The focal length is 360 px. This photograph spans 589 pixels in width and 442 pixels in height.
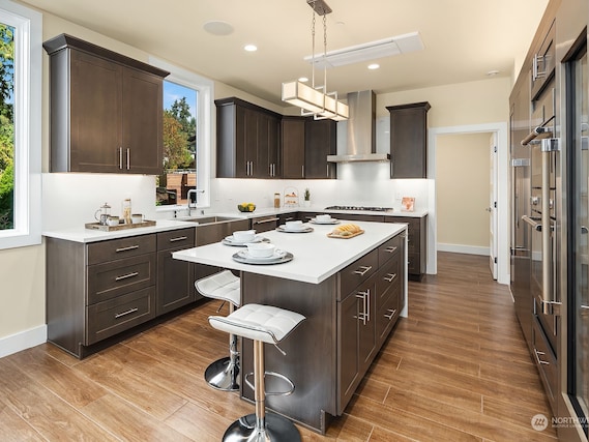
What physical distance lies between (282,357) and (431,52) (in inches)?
143

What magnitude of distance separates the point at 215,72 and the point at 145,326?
3.16m

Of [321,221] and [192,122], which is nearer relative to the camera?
[321,221]

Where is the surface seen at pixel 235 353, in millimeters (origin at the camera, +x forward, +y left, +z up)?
(2475, 405, -905)

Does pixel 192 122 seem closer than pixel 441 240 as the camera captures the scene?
Yes

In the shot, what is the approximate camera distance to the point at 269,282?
2.02 m

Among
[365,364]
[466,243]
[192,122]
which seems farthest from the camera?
[466,243]

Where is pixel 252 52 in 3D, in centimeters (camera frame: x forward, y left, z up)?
(395, 47, 183)

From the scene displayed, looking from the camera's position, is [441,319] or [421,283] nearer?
[441,319]

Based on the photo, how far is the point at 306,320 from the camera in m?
1.93

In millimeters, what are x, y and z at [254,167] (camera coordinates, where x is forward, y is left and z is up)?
(5248, 588, 776)

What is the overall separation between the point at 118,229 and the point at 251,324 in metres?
1.91

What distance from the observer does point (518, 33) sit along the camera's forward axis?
355 cm

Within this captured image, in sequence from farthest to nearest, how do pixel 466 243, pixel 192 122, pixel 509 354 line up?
pixel 466 243, pixel 192 122, pixel 509 354

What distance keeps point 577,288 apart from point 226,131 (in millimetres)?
4187

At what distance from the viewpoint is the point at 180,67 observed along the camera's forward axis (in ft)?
14.1

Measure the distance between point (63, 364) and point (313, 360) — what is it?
1935 mm

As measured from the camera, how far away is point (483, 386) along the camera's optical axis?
2.40 meters

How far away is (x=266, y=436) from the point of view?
1.80 metres

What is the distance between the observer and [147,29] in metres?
3.33

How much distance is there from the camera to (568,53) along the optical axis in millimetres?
1510

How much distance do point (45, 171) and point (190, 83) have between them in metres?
2.20

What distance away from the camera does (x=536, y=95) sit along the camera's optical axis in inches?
89.5
